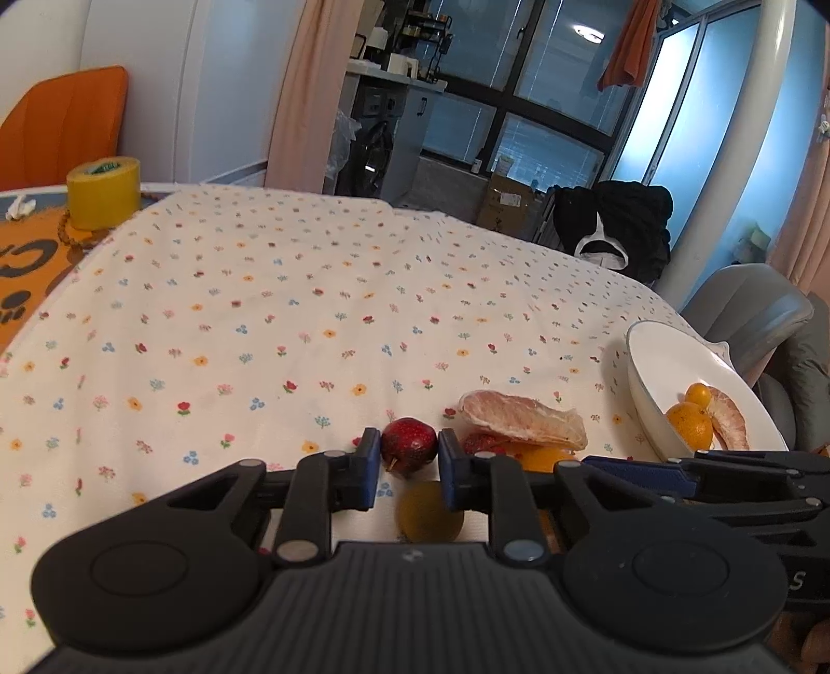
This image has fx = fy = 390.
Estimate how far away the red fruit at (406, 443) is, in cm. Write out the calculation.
Actual size ≈ 2.2 cm
Opposite edges: (393, 421), (421, 467)
Apparent size = √((421 − 393)² + (467 − 421)²) = 54 px
Depth = focal length × actual size ÷ apparent size = 390 × 2.2 ÷ 54 = 15.9 cm
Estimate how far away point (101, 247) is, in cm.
21.3
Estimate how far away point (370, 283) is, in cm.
28.2
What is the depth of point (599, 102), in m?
2.01
